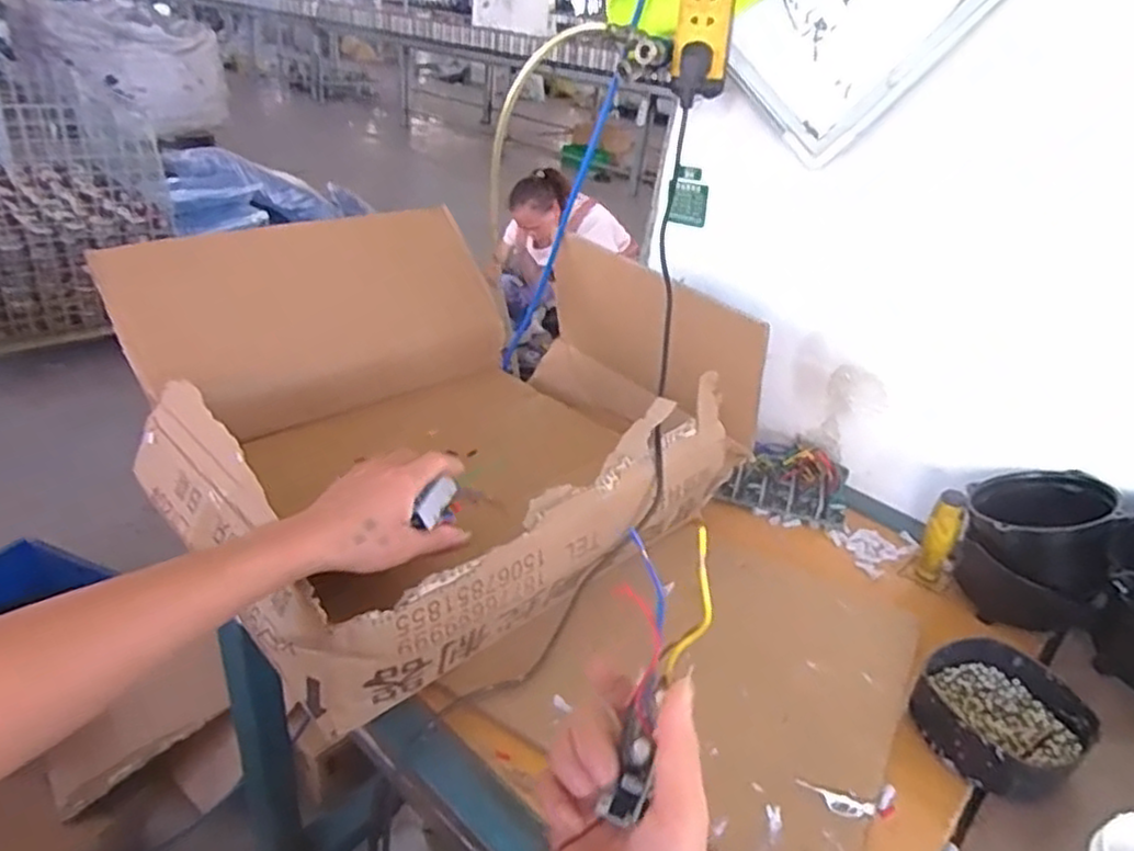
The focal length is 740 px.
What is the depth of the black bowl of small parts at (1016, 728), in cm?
60.8
